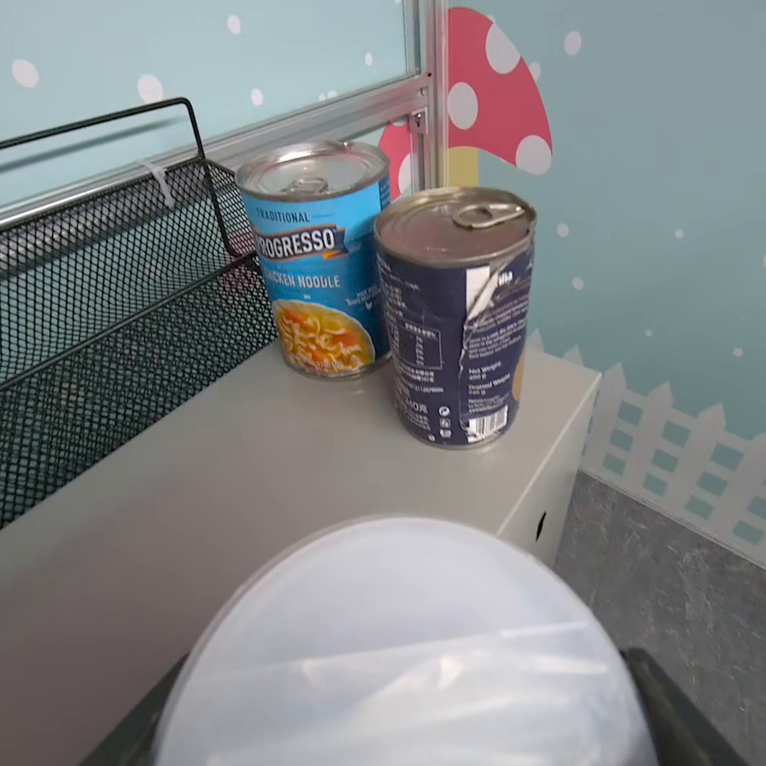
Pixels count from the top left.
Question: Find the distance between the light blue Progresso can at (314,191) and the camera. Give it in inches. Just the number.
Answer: 9.9

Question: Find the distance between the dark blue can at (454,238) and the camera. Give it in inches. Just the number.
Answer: 8.3

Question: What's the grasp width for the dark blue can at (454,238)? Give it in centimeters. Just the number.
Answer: 6.6

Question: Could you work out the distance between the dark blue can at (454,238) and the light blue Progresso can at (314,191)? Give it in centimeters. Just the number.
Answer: 8.8

